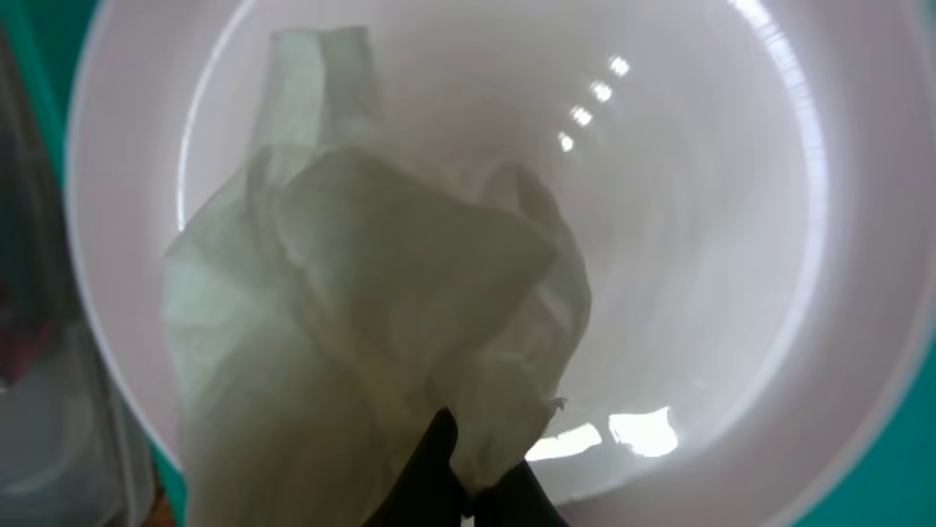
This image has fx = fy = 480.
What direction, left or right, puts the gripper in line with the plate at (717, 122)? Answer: right
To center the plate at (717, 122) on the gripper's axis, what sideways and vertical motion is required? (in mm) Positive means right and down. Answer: 56, -55
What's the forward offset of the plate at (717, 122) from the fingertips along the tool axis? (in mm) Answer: 37
